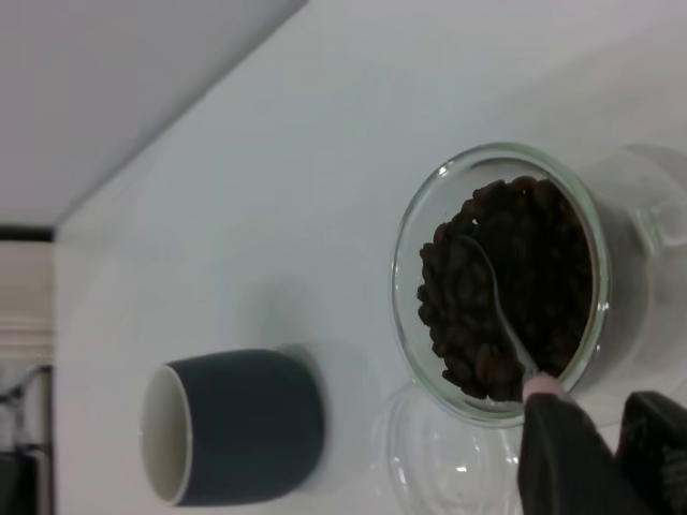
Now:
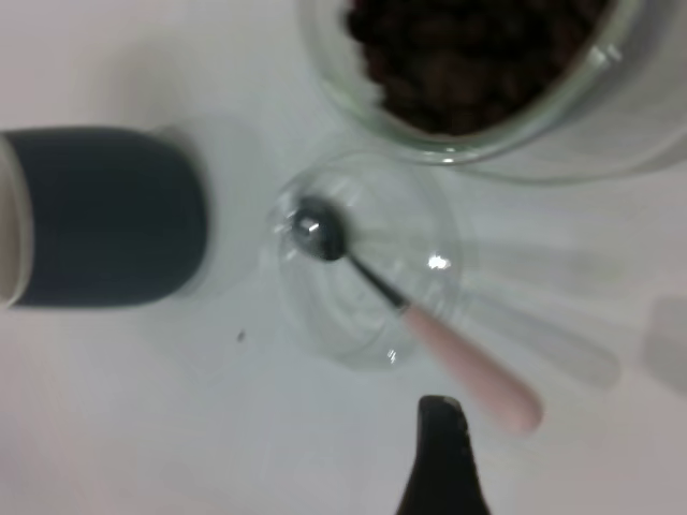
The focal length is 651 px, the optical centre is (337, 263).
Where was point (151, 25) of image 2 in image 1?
[282, 268]
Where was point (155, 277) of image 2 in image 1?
[281, 475]
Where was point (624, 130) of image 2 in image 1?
[643, 379]
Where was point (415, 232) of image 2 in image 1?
[493, 447]
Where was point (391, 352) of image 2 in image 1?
out of view
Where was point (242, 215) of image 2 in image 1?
[352, 422]
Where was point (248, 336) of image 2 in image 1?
out of view
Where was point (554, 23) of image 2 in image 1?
[556, 332]
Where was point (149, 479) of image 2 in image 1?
out of view
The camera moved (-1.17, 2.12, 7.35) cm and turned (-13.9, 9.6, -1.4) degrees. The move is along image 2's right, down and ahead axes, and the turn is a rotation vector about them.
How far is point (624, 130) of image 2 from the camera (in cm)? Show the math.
In image 1: (643, 379)
Lens distortion: small
With the camera's turn undone = (643, 379) rotated by (13.9, -9.6, 1.4) degrees = (514, 223)
Disparity in x = 514 - 624 = -110 px
Pixels from centre = 514 - 337 = 177 px
Depth = (focal length × move right - pixels from centre × move ahead) / disparity = (651 × (-1.17) - 177 × 7.35) / (-110) = (-761.67 - 1300.95) / (-110) = -2062.62 / (-110) = 18.8 cm
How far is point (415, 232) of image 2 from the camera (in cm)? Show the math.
In image 1: (493, 447)
Lens distortion: small
With the camera's turn undone = (493, 447) rotated by (13.9, -9.6, 1.4) degrees = (375, 284)
Disparity in y = 284 - 232 = 52 px
Pixels from centre = 284 - 263 = 21 px
Depth = (focal length × move down - pixels from centre × move ahead) / disparity = (651 × 2.12 - 21 × 7.35) / 52 = (1380.12 - 154.35) / 52 = 1225.77 / 52 = 23.6 cm
